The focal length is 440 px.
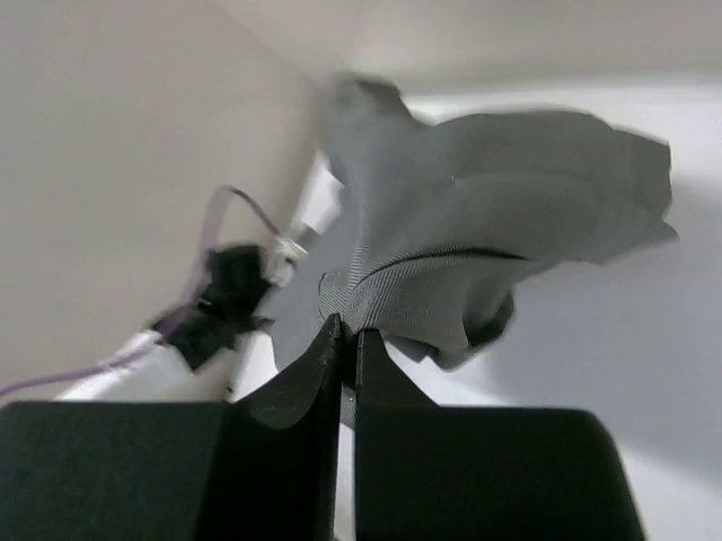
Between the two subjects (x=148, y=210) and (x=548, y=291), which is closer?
(x=548, y=291)

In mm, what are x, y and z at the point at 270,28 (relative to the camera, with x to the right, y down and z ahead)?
(-168, -397, 731)

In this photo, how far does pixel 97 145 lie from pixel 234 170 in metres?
0.23

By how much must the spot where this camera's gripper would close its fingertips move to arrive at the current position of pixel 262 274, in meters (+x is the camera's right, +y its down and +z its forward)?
(-0.132, -0.010, 0.414)

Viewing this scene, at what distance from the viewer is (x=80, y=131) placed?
2.089 feet

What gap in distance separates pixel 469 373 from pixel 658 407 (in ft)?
0.69

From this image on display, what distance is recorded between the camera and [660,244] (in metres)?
0.48

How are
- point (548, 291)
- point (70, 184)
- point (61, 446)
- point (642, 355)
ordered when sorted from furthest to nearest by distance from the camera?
point (70, 184), point (548, 291), point (642, 355), point (61, 446)

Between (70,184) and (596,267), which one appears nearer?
(596,267)

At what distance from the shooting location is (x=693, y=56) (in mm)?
469

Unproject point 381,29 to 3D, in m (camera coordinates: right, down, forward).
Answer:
(0.015, -0.332, 0.615)

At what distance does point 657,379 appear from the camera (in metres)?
0.45

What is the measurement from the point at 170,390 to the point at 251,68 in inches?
23.15

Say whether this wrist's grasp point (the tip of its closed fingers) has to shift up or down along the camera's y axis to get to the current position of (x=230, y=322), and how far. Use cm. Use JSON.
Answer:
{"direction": "down", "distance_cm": 4.8}

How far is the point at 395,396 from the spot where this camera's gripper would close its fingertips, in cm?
6.8

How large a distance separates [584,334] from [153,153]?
688mm

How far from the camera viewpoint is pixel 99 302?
711 mm

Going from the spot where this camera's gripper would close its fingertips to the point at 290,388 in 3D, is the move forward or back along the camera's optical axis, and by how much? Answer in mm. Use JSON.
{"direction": "back", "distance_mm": 63}

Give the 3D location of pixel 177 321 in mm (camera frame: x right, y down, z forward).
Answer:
(-223, 63, 508)

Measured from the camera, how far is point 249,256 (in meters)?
0.55

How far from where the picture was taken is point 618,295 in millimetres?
490

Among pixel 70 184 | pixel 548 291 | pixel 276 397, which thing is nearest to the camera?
pixel 276 397

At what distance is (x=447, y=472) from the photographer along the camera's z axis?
0.03 meters

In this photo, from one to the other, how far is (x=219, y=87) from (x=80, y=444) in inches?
33.22

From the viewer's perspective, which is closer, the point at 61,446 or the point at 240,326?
the point at 61,446

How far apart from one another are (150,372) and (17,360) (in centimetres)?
32.9

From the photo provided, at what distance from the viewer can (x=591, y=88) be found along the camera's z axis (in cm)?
55.9
